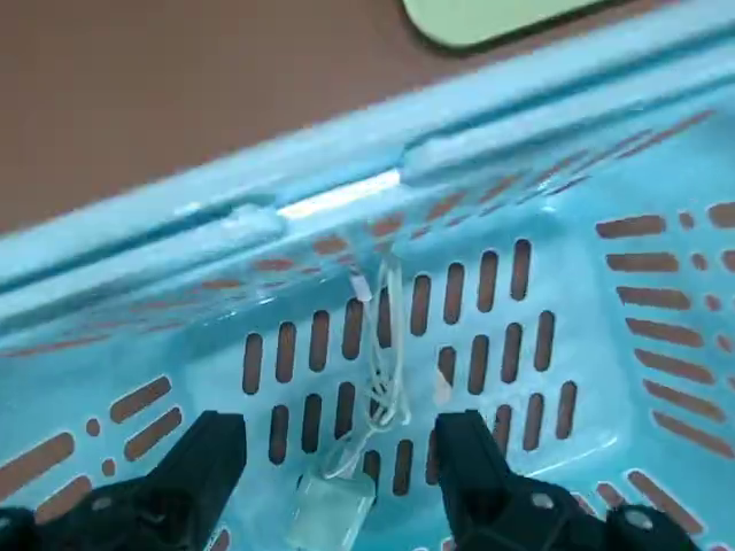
Q1. What's the length of the vector from the charger located at (331, 512) to point (360, 513)? [meters]
A1. Best guess: 0.017 metres.

Q2. camera to the charger located at (331, 512) distance pls
[meters]
A2. Estimated at 0.252 metres.

Q3. How far is point (176, 350) from me, looking through this camera? [meters]
A3. 0.261 metres or so.

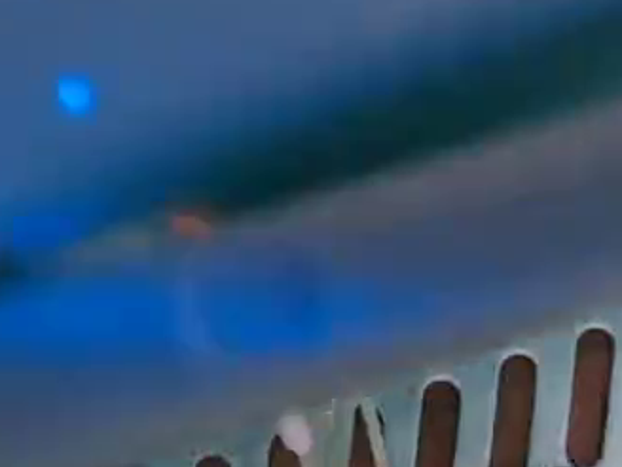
Q4. What's the length of the vector from point (365, 416) to point (482, 426)? [meters]
A4. Best guess: 0.032 metres.

Q5. camera to point (488, 433) distance pls
[meters]
A5. Estimated at 0.192 metres.

Q6. How far is point (482, 426) from me, looking through this camera? [meters]
A6. 0.192 metres or so.

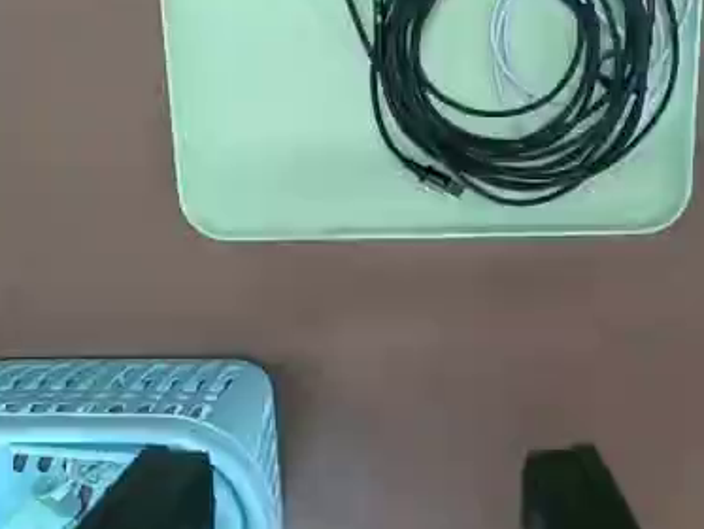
Q7. What's the length of the vector from the green tray located at (265, 108) to the blue basket located at (93, 380)? [meters]
A7. Best guess: 0.232 metres.

Q8. camera to point (504, 57) distance pls
[meters]
A8. Estimated at 0.508 metres.

Q9. How far is the green tray located at (265, 108) from me, looking through this camera? [meters]
A9. 0.537 metres or so.

